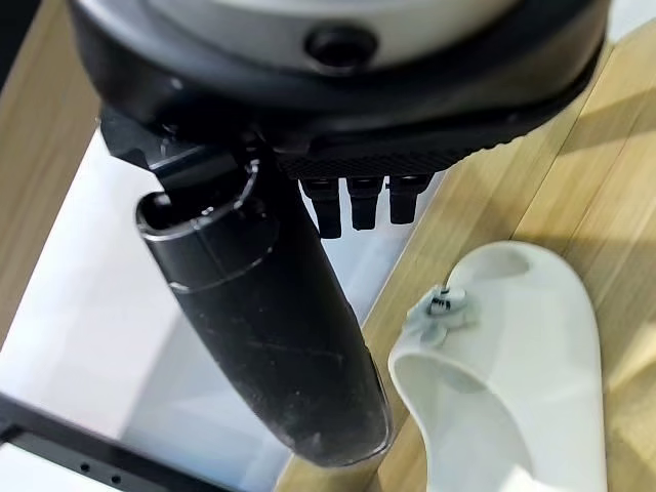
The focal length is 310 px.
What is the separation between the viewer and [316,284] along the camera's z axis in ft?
0.23

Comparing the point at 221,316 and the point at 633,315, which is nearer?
the point at 221,316

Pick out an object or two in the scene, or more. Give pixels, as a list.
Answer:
- slipper (507, 369)

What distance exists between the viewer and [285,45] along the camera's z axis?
43 millimetres

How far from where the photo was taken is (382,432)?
97 millimetres

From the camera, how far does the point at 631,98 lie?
207 mm

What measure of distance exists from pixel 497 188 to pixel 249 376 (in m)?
0.25

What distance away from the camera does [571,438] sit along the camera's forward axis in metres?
0.13

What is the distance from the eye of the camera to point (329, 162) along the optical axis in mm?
66

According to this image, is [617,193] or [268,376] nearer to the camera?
[268,376]

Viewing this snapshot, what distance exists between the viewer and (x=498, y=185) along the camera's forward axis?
0.809ft

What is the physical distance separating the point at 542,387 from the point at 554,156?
0.616 feet

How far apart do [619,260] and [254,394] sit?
0.21 meters

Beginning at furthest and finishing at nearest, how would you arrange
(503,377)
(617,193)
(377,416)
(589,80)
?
(617,193) > (503,377) > (377,416) > (589,80)

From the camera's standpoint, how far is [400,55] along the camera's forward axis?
44 mm

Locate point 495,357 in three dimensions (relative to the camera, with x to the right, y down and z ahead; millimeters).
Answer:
(82, 49, 149)

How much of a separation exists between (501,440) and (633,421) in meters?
0.06

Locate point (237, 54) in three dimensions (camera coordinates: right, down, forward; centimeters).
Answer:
(-1.2, -2.8, 4.3)
